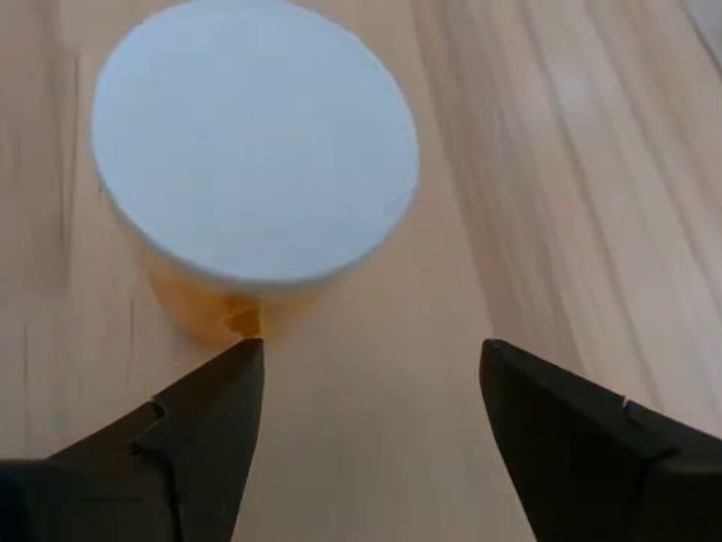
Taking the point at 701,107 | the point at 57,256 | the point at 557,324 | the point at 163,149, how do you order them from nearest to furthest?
1. the point at 163,149
2. the point at 57,256
3. the point at 557,324
4. the point at 701,107

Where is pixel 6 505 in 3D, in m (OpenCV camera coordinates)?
(-0.025, 0.017, 0.033)

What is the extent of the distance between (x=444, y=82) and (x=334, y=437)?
12.3 cm

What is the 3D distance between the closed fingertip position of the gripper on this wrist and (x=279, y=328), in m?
0.03

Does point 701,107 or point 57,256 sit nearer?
point 57,256

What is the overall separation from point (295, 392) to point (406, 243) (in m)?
0.05

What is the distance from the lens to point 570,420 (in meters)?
0.07

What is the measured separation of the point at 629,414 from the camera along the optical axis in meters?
0.07

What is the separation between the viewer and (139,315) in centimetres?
11.6

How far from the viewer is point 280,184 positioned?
0.208 ft

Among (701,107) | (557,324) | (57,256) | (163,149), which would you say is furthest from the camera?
(701,107)

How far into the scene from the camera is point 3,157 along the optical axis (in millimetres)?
118

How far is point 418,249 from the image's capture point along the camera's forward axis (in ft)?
0.48

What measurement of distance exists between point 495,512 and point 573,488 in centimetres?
6.0

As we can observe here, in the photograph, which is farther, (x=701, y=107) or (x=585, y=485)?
(x=701, y=107)

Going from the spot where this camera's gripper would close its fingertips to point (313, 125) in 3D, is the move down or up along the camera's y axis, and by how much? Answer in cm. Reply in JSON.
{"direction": "up", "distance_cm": 3.9}

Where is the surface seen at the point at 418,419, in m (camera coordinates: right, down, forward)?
(0.015, 0.039, 0.129)

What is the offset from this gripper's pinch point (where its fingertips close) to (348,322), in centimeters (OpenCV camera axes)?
(-0.8, -0.5, 2.2)

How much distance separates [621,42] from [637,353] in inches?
5.17

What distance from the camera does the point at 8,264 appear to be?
0.11 meters

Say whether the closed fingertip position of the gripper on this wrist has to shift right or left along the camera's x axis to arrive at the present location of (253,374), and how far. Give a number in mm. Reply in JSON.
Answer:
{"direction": "left", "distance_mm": 25}

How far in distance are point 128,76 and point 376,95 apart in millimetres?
34

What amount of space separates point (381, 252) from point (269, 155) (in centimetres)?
8.0

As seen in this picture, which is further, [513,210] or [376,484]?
[513,210]

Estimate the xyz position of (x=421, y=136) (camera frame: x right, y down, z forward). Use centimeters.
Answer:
(2.0, -4.4, 16.0)

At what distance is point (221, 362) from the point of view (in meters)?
0.09

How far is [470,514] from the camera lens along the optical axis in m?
0.12
